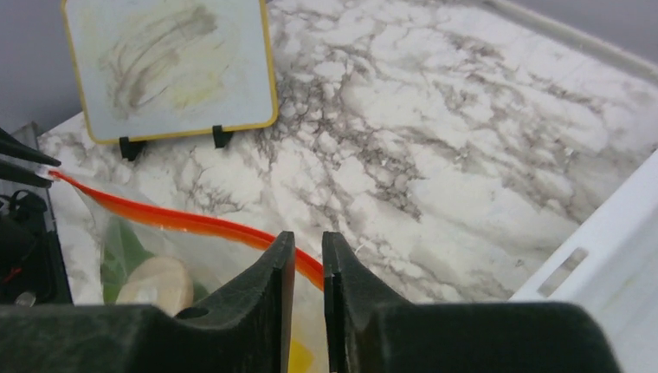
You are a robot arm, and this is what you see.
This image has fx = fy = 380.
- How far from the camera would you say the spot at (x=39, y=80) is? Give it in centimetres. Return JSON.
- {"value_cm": 63.2}
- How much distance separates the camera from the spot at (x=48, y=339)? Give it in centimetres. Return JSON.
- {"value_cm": 3.2}
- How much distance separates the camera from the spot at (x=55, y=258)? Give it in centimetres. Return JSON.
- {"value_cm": 48.1}
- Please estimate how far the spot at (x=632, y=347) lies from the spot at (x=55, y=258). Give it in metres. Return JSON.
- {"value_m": 0.630}
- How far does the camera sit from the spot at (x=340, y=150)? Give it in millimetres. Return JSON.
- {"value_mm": 484}
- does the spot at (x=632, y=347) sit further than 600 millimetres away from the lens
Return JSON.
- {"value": false}
